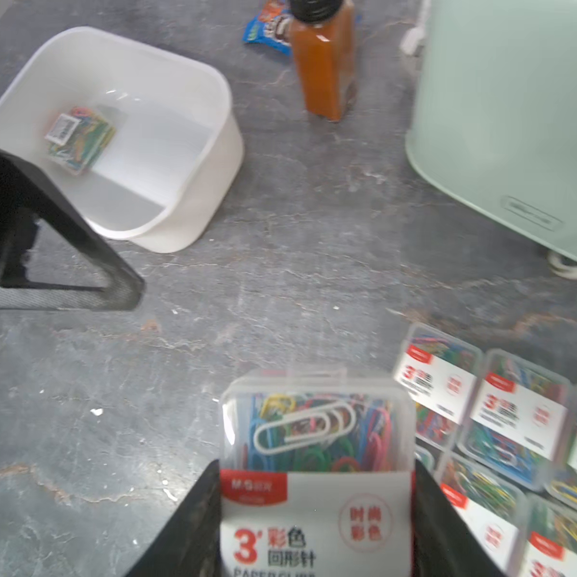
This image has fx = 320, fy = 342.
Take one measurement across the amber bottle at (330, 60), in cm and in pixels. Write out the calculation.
Actual span ~ 5.2 cm
Opposite edges: (294, 60), (354, 60)
Span in the image = 354 - 294 = 60 px
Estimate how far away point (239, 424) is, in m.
0.083
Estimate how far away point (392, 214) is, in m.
0.287
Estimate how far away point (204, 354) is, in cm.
28.4
